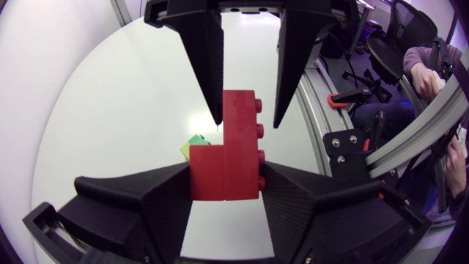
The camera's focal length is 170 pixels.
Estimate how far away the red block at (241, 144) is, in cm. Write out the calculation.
True size: about 5.7 cm
Opposite edges: (241, 91), (241, 199)
Size in the image = 199 - 91 = 108 px
Distance = focal length * true size / size in the image = 170 * 5.7 / 108 = 9.0 cm
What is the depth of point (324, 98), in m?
0.270
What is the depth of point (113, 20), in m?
0.752
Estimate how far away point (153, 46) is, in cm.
47.7
